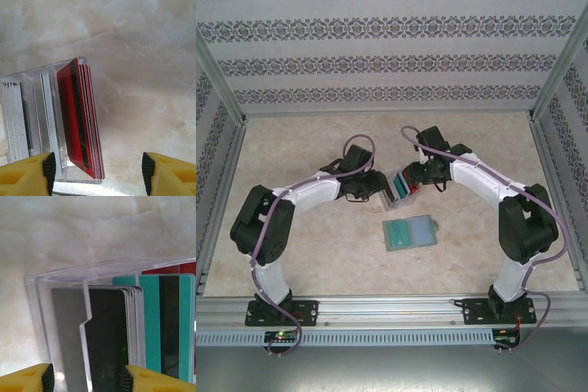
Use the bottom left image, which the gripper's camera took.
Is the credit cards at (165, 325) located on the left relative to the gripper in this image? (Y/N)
N
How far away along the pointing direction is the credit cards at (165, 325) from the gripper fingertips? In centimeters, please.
4.5cm
